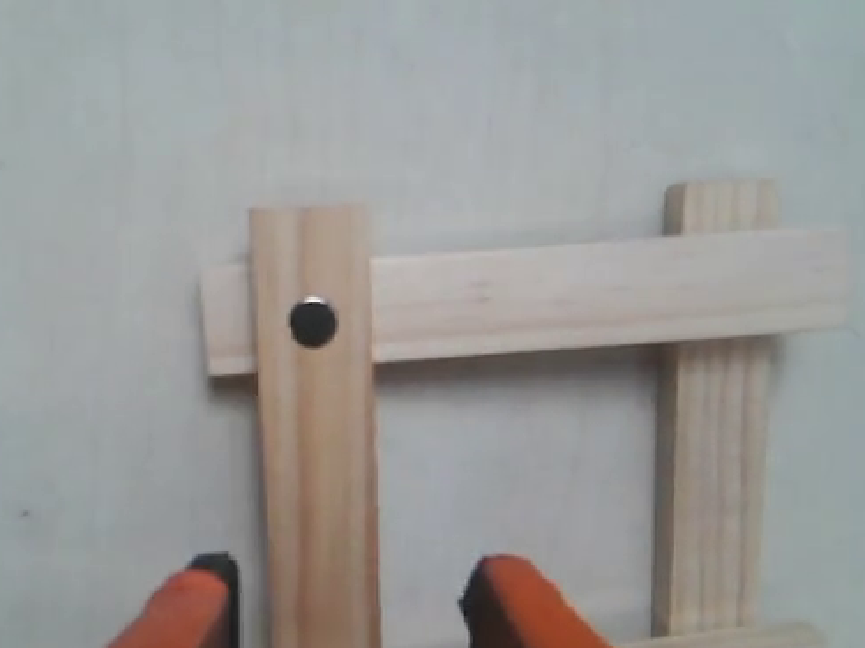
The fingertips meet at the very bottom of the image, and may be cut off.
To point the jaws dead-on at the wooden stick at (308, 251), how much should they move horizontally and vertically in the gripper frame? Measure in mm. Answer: left: 8 millimetres, up: 46 millimetres
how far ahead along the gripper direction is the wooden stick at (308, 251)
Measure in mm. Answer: approx. 25 millimetres
